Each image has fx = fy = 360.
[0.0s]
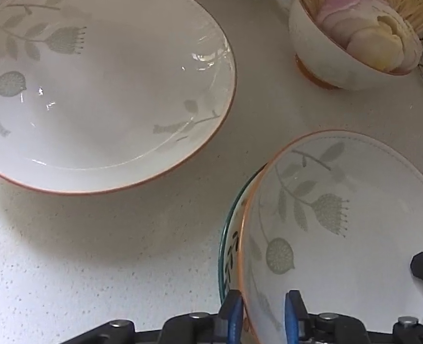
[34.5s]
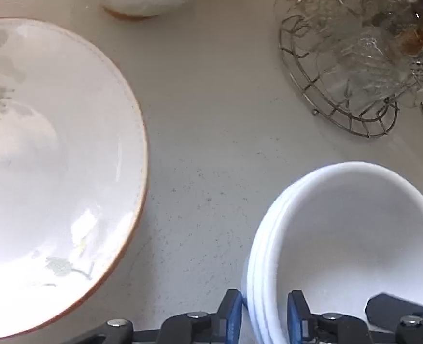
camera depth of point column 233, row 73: 31.6 centimeters
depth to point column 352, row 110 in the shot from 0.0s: 30.5 centimeters
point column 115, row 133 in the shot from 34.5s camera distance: 20.3 centimeters
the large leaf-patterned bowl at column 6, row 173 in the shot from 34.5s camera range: 20.3 centimeters
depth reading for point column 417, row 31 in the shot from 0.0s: 26.6 centimeters
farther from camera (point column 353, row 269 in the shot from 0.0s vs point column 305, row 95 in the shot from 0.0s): point column 305, row 95 in the shot from 0.0s
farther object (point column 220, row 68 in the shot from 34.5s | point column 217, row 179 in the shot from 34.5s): point column 220, row 68 in the shot from 34.5s
